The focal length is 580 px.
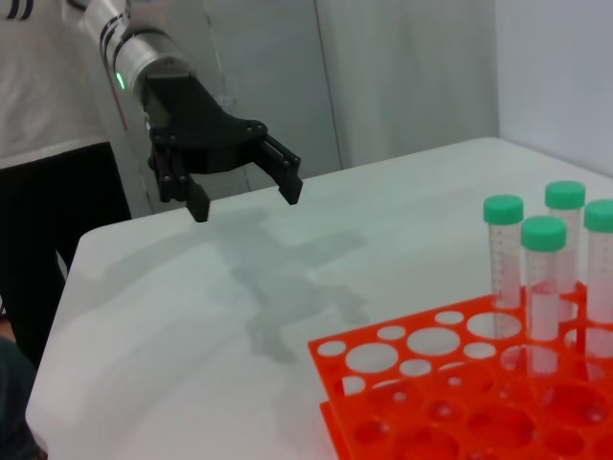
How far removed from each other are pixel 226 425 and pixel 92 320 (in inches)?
8.41

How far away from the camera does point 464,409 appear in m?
0.29

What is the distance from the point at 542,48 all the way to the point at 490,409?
0.56 metres

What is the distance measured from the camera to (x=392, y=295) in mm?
495

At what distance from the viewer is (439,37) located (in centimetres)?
112.1

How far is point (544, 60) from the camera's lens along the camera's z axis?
0.72m

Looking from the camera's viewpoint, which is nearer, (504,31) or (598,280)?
(598,280)

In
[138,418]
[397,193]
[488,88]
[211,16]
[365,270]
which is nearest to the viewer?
[138,418]

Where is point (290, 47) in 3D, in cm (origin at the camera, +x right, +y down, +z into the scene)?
(-7.0, -58.0, 183.4)

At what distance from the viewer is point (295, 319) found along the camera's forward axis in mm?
481

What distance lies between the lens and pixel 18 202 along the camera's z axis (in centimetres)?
118.9

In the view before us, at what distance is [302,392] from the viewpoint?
15.54 inches

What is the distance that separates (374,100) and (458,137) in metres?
0.44

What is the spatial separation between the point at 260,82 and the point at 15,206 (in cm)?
91.8

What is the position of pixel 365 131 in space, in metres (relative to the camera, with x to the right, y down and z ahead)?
(0.151, -0.287, 1.669)

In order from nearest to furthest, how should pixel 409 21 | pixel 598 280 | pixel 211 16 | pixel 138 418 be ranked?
pixel 598 280
pixel 138 418
pixel 409 21
pixel 211 16

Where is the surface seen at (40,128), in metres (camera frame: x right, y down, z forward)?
(-0.541, -0.204, 1.164)

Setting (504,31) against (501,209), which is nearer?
(501,209)

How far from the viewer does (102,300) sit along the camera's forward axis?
56.2cm

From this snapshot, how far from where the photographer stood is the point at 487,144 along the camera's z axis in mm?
852

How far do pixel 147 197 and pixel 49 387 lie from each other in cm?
162.4

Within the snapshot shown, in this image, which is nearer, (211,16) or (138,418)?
(138,418)

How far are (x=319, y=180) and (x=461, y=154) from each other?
206 mm
